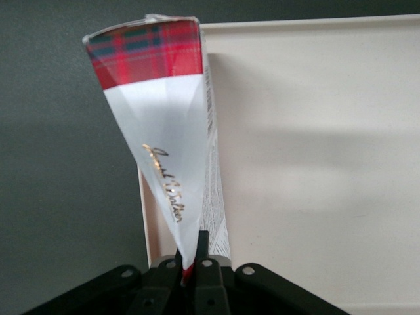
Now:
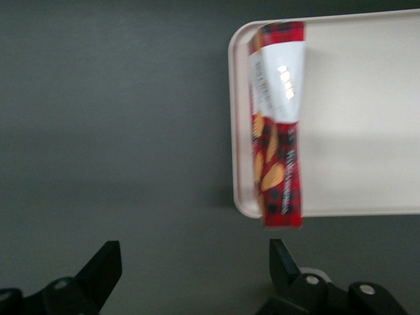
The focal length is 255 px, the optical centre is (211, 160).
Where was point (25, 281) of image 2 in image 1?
out of view
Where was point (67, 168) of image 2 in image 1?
out of view
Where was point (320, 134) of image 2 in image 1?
[282, 200]
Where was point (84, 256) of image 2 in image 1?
out of view
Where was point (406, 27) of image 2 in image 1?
[408, 43]
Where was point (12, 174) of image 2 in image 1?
out of view
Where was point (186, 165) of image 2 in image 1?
[79, 242]
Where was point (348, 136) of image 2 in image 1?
[323, 203]
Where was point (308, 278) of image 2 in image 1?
on the gripper
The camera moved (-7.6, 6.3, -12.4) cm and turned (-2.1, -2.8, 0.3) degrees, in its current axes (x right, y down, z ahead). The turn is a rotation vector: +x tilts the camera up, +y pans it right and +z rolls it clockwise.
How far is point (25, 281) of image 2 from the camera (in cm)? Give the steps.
Match in image 1: out of view, so can't triangulate
Depth ≈ 43.8 cm
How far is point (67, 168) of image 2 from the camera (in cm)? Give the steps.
Match in image 1: out of view, so can't triangulate
Depth ≈ 38.2 cm
